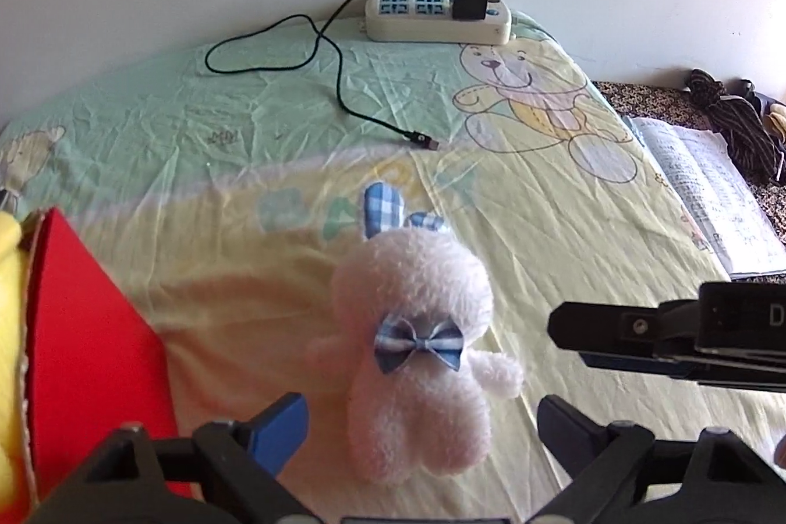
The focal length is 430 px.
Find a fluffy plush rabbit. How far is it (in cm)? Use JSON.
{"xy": [420, 360], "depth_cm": 19.5}
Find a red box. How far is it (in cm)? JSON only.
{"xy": [87, 350], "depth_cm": 13.4}
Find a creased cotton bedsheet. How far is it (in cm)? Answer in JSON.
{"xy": [560, 233], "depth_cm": 30.5}
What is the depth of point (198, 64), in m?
0.40
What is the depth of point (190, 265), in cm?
26.5
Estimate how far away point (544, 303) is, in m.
0.27
